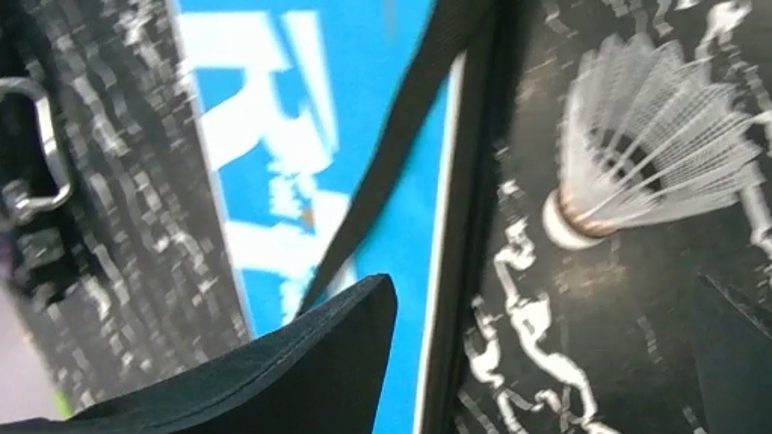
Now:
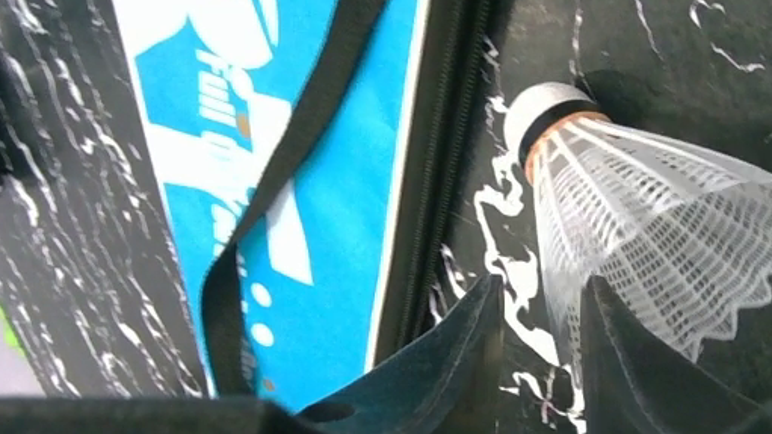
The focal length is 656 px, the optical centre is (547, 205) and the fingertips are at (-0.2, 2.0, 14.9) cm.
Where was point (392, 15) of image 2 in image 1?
[428, 131]
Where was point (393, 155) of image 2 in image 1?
[432, 231]
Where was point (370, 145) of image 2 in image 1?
[414, 226]
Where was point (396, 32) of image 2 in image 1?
[431, 143]
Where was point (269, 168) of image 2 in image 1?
[330, 249]
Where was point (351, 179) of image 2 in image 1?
[399, 251]
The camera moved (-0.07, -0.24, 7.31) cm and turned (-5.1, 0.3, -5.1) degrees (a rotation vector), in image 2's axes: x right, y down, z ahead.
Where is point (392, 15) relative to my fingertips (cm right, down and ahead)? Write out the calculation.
Match in image 1: (428, 131)
Lens distortion: small
Without the rotation = (428, 131) rotated by (5.1, -0.3, 5.1) degrees = (432, 60)
Shift in y = 60 − 15 = 45 px
Pixels from centre = 60 − 205 = -145 px
Depth = (focal length × move down − pixels from centre × move ahead) ÷ shift = (656 × (-0.24) − (-145) × 7.31) ÷ 45 = (-157.44 − (-1059.95)) ÷ 45 = 902.51 ÷ 45 = 20.1 cm
Right of the camera = (x − centre x) × depth ÷ focal length = (392 − 547) × 20.1 ÷ 656 = -4.7 cm
Down from the camera = (y − centre y) × depth ÷ focal length = (15 − 205) × 20.1 ÷ 656 = -5.8 cm
From the fingertips = (right, down, depth) − fingertips = (-4.7, -5.8, 20.1) − (-0.2, 2.0, 14.9) = (-4.5, -7.8, 5.2) cm
Between the fingers? no
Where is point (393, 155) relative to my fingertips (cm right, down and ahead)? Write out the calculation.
Match in image 1: (432, 231)
Lens distortion: small
Without the rotation = (432, 231) rotated by (5.1, -0.3, 5.1) degrees = (429, 162)
Shift in x = 429 − 393 = 36 px
Pixels from centre = 429 − 547 = -118 px
Depth = (focal length × move right − pixels from centre × move ahead) ÷ shift = (656 × (-0.07) − (-118) × 7.31) ÷ 36 = (-45.92 − (-862.58)) ÷ 36 = 816.66 ÷ 36 = 22.7 cm
Right of the camera = (x − centre x) × depth ÷ focal length = (393 − 547) × 22.7 ÷ 656 = -5.3 cm
Down from the camera = (y − centre y) × depth ÷ focal length = (155 − 205) × 22.7 ÷ 656 = -1.7 cm
From the fingertips = (right, down, depth) − fingertips = (-5.3, -1.7, 22.7) − (-0.2, 2.0, 14.9) = (-5.1, -3.7, 7.8) cm
Between the fingers? no
